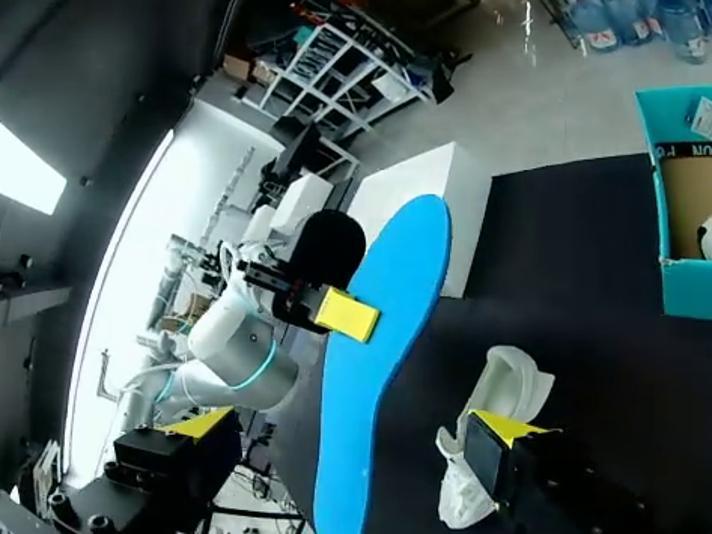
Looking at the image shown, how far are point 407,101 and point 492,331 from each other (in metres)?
3.776

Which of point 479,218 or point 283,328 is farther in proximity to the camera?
point 283,328

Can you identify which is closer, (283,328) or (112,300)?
(283,328)

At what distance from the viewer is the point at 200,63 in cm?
365.2

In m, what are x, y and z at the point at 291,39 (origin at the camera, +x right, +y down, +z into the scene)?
(-0.696, -2.543, 2.793)

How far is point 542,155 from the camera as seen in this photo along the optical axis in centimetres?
154.4

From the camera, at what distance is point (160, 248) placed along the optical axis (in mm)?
3980

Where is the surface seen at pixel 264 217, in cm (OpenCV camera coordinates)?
(-72.6, -40.4, 242.9)

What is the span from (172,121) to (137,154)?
736 millimetres

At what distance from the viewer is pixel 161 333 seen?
1265mm

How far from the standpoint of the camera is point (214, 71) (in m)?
4.116

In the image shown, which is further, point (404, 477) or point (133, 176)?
point (133, 176)

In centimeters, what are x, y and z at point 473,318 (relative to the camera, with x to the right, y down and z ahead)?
(22.3, 9.4, 56.5)

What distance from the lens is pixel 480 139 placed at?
2088 millimetres

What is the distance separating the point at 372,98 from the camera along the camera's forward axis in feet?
13.152

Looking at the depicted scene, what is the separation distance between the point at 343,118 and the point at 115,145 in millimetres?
3600

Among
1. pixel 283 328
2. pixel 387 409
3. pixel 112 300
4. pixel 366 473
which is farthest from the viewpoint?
pixel 112 300

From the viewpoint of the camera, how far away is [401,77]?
9.483 ft

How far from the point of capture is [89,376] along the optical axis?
3.337 metres

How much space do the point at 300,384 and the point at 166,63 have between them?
16.647 feet

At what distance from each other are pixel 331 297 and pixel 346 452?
100 millimetres

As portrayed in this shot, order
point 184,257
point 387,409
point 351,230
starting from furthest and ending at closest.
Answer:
point 184,257 > point 387,409 > point 351,230

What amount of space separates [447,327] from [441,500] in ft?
1.099
